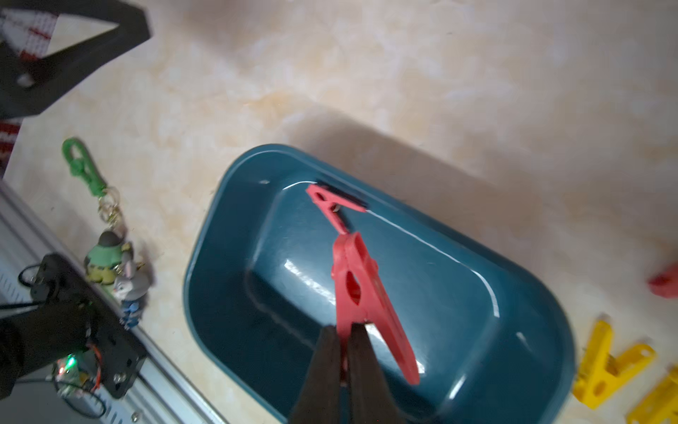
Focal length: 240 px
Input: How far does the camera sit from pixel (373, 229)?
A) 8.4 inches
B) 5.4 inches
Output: A)
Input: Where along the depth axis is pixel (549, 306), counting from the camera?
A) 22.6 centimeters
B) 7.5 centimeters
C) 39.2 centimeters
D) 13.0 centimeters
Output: D)
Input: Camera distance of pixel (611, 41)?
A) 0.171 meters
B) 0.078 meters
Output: A)
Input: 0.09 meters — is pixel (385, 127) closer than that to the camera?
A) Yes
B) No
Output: B)
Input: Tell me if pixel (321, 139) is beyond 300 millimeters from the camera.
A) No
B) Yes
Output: A)
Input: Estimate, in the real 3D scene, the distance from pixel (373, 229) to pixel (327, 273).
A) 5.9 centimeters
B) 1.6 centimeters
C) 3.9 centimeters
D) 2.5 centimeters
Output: A)
